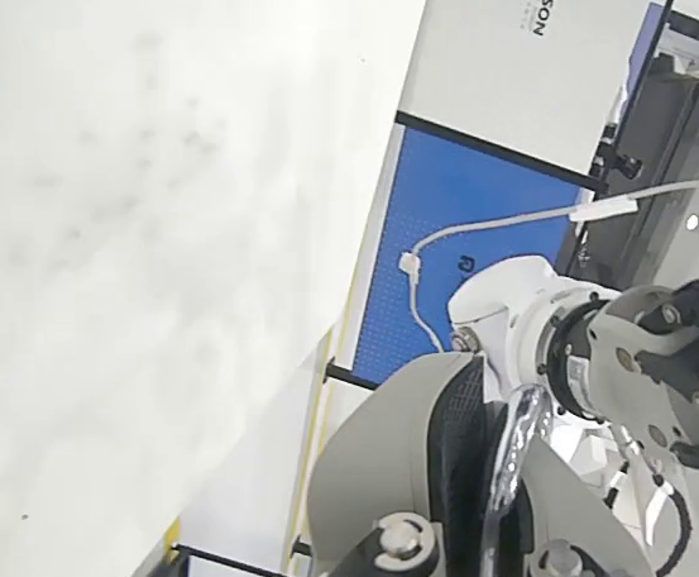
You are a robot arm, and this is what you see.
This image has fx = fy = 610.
Q1. Report the depth value at the surface at (68, 415). Measure in m.
A1. Approximately 0.25 m.

Q2. Report the depth value at the surface at (340, 71). Measure in m.
A2. Approximately 0.43 m.

Q3. Report the depth value at the surface at (491, 201). Measure in m.
A3. Approximately 3.41 m.

Q4. Report the depth value at the surface at (80, 181). Measure in m.
A4. Approximately 0.22 m.

Q5. Report the depth value at the surface at (530, 123). Measure in m.
A5. Approximately 3.20 m.

Q6. Report the depth value at the surface at (315, 408). Measure in m.
A6. Approximately 4.12 m.

Q7. Depth to the surface at (695, 57), please. Measure in m.
A7. Roughly 9.59 m from the viewpoint.

Q8. Length of the straight line joining the surface at (340, 71) and the surface at (315, 408), in m?
A8. Around 3.81 m.

